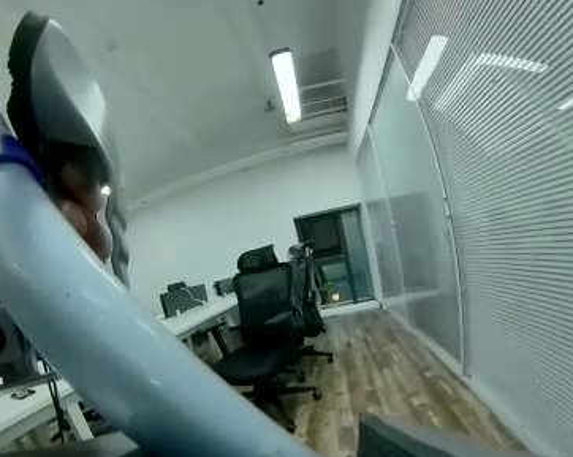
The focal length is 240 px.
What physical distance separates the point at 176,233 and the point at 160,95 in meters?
2.406

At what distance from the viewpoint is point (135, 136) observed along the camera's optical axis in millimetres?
3459

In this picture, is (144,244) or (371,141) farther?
(144,244)

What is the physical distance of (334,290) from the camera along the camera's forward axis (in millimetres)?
4294

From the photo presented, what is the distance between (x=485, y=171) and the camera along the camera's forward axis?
3.286ft

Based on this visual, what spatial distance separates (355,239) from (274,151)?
6.870 ft

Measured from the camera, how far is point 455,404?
39.25 inches

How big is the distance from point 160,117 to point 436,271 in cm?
393.1

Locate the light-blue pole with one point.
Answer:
(149, 369)

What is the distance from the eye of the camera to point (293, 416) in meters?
1.267

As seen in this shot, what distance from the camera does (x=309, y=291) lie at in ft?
7.035

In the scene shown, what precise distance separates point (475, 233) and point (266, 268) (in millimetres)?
1375

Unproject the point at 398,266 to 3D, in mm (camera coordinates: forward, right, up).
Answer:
(2649, 1313, -394)

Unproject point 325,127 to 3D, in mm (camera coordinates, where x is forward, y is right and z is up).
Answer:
(4014, 626, 1690)

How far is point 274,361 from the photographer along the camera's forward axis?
4.055ft

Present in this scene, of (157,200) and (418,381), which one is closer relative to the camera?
(418,381)

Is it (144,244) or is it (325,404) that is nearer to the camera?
(325,404)

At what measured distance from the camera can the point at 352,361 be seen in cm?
196.5
